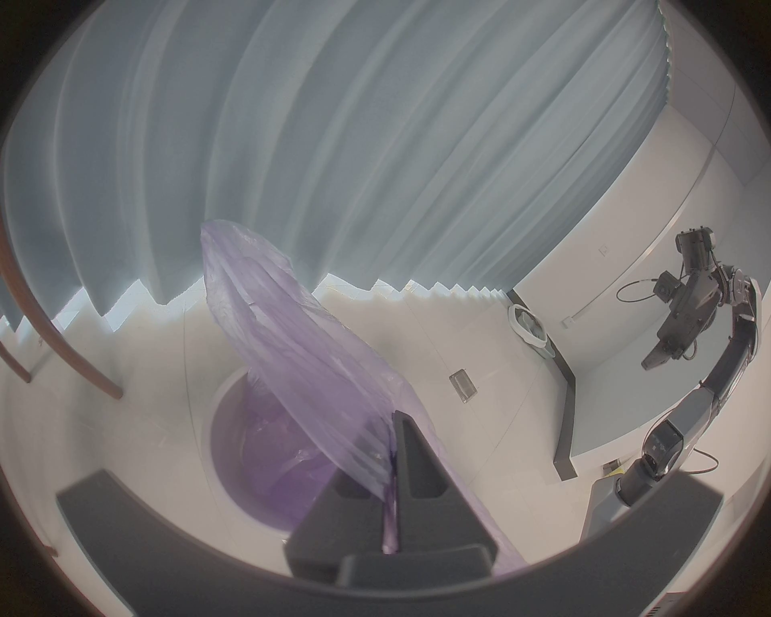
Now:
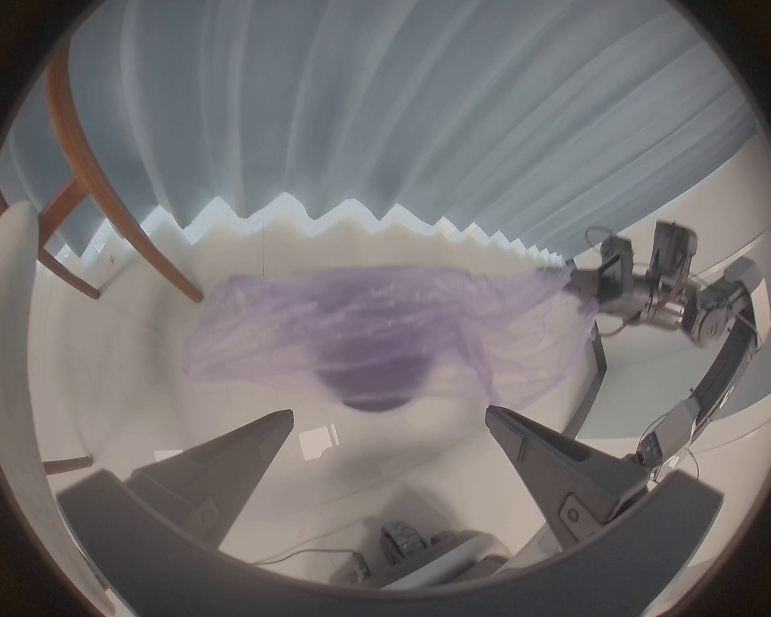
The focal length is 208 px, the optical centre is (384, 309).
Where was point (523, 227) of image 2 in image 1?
[459, 272]
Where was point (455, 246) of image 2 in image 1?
[395, 306]
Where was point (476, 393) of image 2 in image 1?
[453, 455]
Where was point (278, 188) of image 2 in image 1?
[197, 270]
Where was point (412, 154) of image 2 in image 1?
[332, 220]
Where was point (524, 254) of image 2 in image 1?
[465, 296]
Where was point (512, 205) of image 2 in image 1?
[444, 254]
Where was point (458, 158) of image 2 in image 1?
[381, 218]
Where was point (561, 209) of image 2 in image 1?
[491, 247]
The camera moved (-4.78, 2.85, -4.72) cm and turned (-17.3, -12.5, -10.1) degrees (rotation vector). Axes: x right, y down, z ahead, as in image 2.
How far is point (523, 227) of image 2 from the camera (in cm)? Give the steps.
In image 1: (459, 272)
Lens distortion: too large to triangulate
Depth by eye ≈ 91.5 cm
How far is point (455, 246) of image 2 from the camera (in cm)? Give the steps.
In image 1: (395, 306)
Lens distortion: small
Corrected for the turn = (395, 306) rotated by (17.3, 12.5, 10.1) degrees = (450, 246)
Disparity in x = 450 − 455 = -5 px, too small to triangulate
Depth by eye ≈ 84.3 cm
